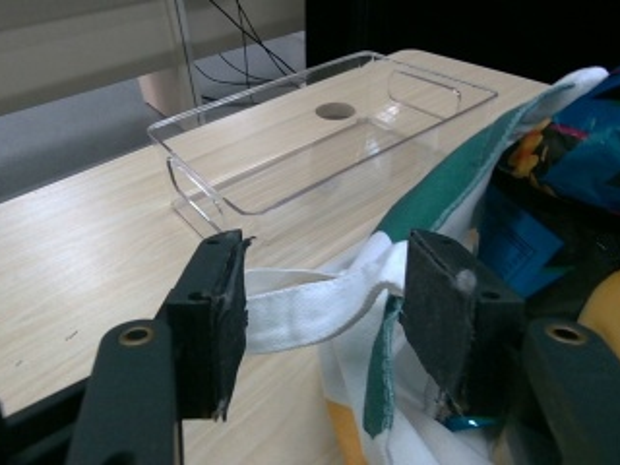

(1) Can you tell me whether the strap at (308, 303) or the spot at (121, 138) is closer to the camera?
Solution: The strap at (308, 303).
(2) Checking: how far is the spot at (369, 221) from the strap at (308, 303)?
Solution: About 23.1 cm.
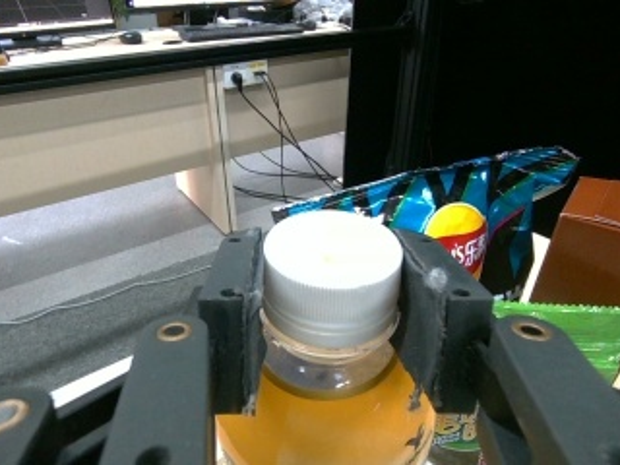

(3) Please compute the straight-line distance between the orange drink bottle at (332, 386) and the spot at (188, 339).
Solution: About 3.2 cm.
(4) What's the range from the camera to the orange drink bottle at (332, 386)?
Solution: About 8.2 cm.
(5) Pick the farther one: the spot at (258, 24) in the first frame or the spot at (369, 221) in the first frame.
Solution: The spot at (258, 24) in the first frame.
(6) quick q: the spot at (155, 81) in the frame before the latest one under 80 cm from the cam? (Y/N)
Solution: N.
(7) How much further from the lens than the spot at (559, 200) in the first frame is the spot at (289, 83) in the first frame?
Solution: About 22.9 cm.
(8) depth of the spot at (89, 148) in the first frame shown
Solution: About 171.4 cm.
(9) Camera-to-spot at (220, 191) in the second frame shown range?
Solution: About 163.6 cm.
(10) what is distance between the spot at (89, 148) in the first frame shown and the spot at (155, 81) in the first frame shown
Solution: About 40.8 cm.
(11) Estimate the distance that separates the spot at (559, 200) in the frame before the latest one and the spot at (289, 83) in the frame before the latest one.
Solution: About 29.0 cm.
